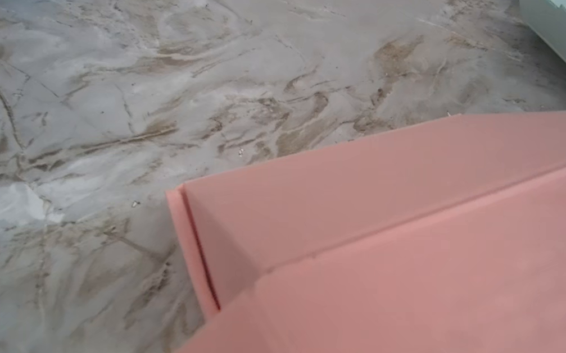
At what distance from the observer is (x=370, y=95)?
0.874 ft

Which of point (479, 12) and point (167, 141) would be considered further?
point (479, 12)

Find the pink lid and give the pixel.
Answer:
(508, 317)

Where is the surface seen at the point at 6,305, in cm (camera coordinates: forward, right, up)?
(15.3, -11.6, -5.1)

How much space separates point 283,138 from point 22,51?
17.7 centimetres

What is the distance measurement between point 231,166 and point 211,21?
0.451 feet

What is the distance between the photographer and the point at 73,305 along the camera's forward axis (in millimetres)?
156

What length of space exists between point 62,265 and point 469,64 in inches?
11.82

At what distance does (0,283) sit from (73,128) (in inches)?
3.56

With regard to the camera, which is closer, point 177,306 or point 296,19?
point 177,306

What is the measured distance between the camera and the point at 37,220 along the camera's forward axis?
180mm

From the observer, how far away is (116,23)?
0.940ft

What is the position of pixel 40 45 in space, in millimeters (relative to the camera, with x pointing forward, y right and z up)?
(262, -159, 78)

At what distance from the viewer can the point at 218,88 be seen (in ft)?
0.834

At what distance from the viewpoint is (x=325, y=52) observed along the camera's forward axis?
0.958 ft

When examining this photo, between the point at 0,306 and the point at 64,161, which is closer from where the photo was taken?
the point at 0,306

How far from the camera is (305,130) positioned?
23.9cm

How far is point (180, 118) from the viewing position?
0.767 feet
